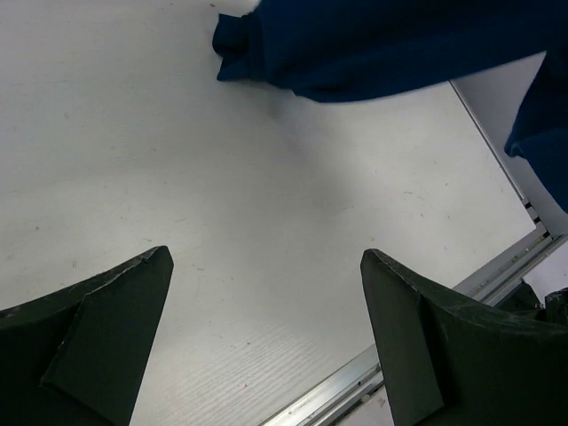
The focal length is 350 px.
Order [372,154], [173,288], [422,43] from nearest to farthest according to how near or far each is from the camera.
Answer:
1. [422,43]
2. [173,288]
3. [372,154]

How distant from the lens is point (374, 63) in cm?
30.6

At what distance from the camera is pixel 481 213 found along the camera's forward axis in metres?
0.54

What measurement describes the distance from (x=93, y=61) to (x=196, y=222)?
0.21 metres

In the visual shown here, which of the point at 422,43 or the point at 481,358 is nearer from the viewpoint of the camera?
the point at 481,358

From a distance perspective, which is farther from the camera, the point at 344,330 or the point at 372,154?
the point at 372,154

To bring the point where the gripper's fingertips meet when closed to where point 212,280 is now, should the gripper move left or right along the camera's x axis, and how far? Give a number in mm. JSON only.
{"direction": "left", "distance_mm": 60}

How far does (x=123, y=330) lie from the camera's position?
0.11 metres

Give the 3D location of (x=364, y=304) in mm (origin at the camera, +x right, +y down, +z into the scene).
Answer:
(102, 104, 409)

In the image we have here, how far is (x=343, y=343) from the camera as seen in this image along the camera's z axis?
0.38m

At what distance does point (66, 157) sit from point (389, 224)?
382 millimetres

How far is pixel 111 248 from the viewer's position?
32.4 centimetres

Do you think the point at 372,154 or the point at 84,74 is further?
the point at 372,154

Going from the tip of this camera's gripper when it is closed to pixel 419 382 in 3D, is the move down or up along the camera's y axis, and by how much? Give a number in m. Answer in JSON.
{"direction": "down", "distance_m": 0.026}

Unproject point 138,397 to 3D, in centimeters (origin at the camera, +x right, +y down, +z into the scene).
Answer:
(-11.8, 15.4, 29.4)

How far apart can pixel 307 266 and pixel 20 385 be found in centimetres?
34.3

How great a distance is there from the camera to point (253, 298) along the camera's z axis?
0.36 metres

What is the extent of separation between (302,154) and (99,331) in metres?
0.38

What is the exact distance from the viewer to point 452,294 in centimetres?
9.4

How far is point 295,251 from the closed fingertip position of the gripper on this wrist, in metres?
0.25

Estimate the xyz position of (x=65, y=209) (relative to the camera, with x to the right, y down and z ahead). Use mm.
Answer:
(-196, -7, 320)

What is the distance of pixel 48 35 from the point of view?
1.209 feet

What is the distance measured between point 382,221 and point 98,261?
0.34 metres

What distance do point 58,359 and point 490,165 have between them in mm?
677

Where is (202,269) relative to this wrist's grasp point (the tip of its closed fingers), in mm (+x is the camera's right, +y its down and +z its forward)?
(-70, 36, 201)

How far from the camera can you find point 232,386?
1.066ft

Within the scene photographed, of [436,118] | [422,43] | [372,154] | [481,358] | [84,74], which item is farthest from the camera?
[436,118]
